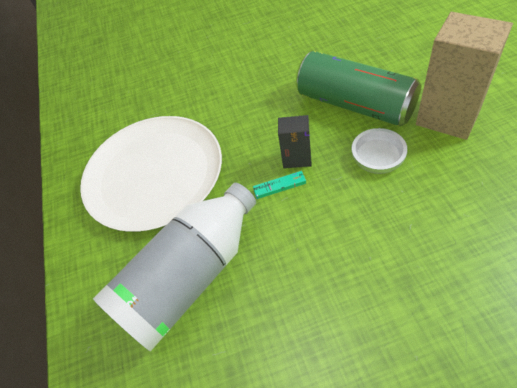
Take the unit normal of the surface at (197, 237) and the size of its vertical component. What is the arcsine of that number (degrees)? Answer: 66°
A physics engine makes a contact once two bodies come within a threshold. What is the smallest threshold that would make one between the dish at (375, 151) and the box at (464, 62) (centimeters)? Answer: 3.4 centimeters
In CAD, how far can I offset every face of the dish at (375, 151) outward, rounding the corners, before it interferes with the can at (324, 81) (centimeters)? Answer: 1.0 centimeters
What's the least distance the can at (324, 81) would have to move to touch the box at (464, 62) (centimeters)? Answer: 0.8 centimeters
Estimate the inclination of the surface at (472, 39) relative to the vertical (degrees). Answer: 90°
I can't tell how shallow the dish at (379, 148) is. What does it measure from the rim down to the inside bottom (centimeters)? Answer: 1.1 centimeters
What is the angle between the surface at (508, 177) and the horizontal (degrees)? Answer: 0°
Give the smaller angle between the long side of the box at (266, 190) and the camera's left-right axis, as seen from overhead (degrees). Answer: 16°
